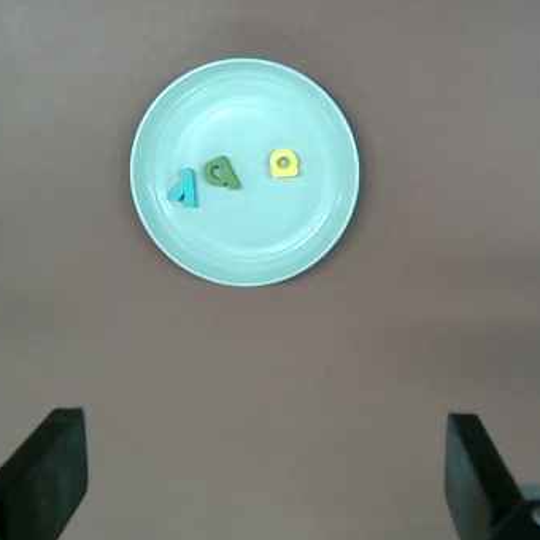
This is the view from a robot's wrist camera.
How much is the width of the blue plate at column 239, row 111?
roughly 198 mm
how far away is the blue plate at column 239, row 111 from the camera in this shot
roughly 545 mm
